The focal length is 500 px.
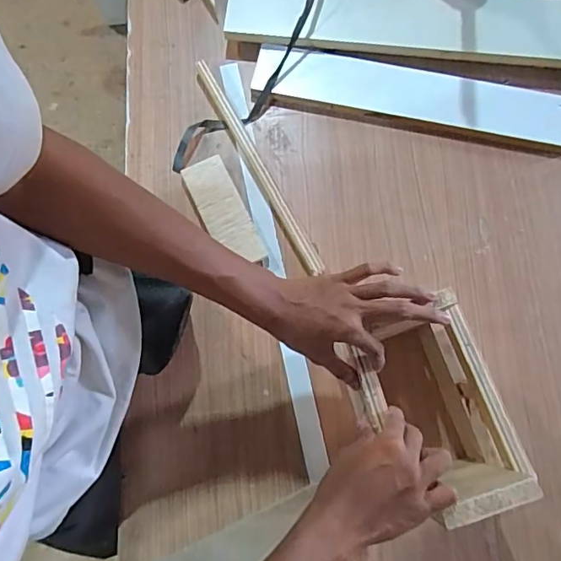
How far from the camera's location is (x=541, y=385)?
637mm

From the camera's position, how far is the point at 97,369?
0.456m

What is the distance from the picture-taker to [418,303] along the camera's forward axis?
487 millimetres

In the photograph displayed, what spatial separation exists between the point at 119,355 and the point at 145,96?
1.412 ft

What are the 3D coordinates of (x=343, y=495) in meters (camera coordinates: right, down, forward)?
(0.052, 0.178, 0.425)

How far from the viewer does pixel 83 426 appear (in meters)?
0.464

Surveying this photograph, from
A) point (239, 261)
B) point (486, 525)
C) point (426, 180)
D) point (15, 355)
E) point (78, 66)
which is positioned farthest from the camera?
point (78, 66)

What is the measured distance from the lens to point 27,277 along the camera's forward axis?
342 mm

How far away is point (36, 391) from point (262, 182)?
448 millimetres

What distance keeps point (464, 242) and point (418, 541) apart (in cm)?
37.6

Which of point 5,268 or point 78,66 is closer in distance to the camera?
point 5,268

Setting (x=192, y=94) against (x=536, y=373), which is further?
(x=192, y=94)

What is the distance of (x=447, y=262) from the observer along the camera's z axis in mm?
676

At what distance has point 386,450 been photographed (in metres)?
0.438

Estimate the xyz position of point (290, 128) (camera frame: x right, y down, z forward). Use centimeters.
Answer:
(1.3, -22.1, 71.7)

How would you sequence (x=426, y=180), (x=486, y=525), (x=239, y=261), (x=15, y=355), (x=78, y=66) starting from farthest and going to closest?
(x=78, y=66)
(x=426, y=180)
(x=486, y=525)
(x=239, y=261)
(x=15, y=355)

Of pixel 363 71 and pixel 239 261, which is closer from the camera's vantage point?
pixel 239 261

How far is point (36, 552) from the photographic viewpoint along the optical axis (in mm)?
1288

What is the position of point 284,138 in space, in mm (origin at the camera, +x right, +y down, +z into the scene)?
(5, -205, 713)

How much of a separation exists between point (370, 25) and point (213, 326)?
482mm

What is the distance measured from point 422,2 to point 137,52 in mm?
428

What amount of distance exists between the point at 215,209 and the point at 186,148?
0.108m

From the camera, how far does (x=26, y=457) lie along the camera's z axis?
295 millimetres
